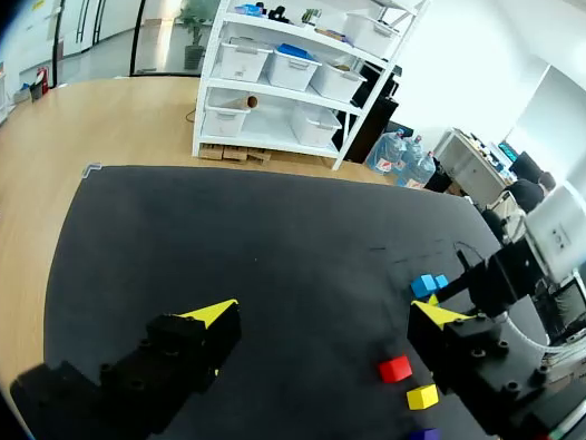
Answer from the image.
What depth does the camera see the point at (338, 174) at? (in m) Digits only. 1.850
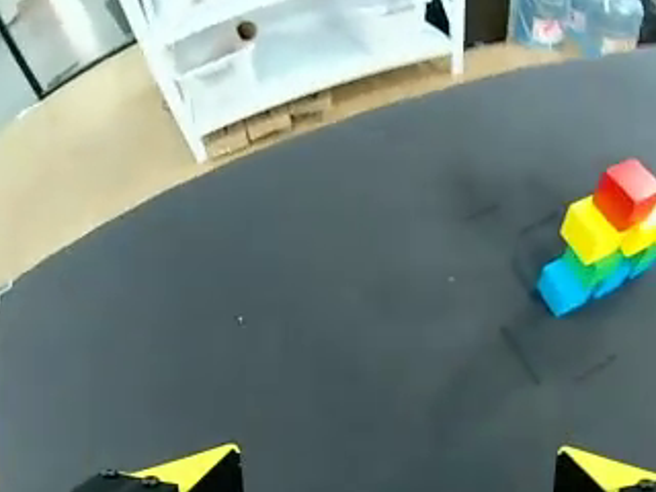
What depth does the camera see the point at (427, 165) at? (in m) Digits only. 0.401
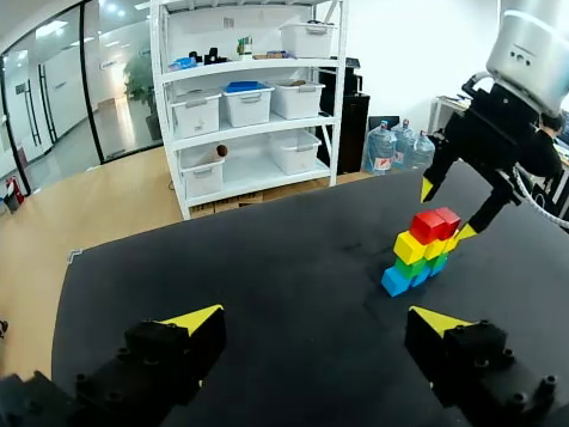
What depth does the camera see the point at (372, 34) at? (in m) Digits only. 1.677
